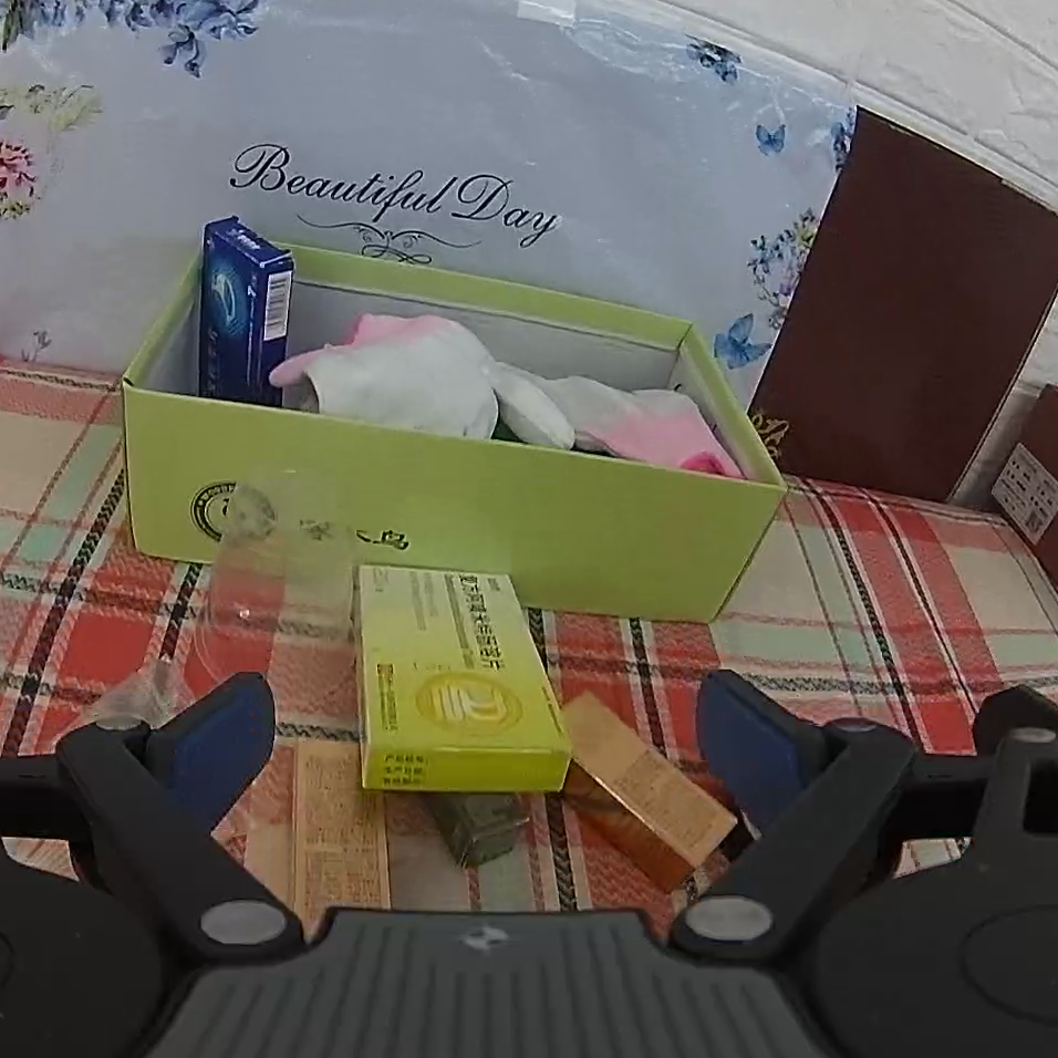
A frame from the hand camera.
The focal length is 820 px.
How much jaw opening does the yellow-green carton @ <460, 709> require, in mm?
About 67 millimetres across.
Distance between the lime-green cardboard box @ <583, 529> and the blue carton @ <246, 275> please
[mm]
approx 191 millimetres
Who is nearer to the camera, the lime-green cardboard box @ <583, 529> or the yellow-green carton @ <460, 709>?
The yellow-green carton is closer to the camera.
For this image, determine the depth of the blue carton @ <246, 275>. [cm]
About 36.0 centimetres from the camera.
